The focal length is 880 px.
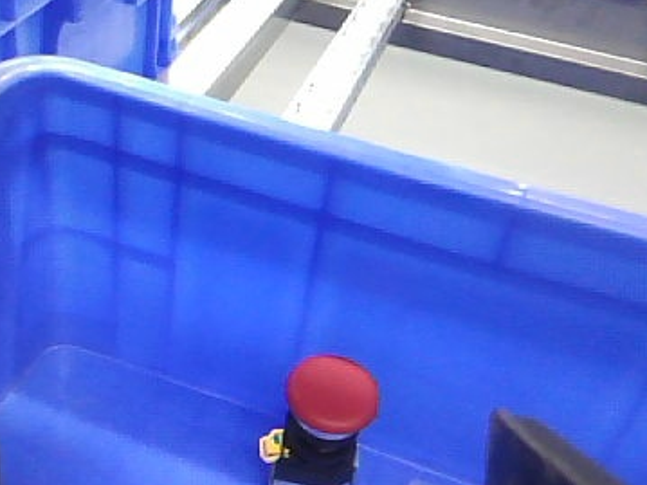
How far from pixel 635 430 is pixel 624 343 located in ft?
0.146

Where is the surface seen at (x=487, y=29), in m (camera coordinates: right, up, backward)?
(0.164, 0.215, -0.919)

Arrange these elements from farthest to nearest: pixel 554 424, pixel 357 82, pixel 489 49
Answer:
pixel 489 49, pixel 357 82, pixel 554 424

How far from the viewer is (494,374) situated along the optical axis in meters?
0.371

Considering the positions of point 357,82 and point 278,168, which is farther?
point 357,82

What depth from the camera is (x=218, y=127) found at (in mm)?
339

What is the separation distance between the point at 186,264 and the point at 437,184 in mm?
121

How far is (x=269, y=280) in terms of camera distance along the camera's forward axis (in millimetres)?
376

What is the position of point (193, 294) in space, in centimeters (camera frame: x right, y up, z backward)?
(-5.9, -2.4, -39.4)

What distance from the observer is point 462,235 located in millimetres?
336

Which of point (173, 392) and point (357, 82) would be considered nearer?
point (173, 392)

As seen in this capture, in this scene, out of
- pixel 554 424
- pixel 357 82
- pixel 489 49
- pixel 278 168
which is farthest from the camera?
pixel 489 49

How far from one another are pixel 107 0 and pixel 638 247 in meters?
0.338

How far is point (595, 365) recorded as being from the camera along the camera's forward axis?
1.160ft

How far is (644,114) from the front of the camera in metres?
0.874

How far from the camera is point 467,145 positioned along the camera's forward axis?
0.773 meters

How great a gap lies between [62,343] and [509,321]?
0.220 metres

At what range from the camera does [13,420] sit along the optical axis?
39.8 centimetres

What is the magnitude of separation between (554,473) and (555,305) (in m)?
0.251

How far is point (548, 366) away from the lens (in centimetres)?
36.0

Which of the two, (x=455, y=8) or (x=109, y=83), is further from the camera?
(x=455, y=8)

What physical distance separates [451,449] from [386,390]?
0.041 metres

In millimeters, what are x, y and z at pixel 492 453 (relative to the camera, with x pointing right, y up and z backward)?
(21, -27, -115)
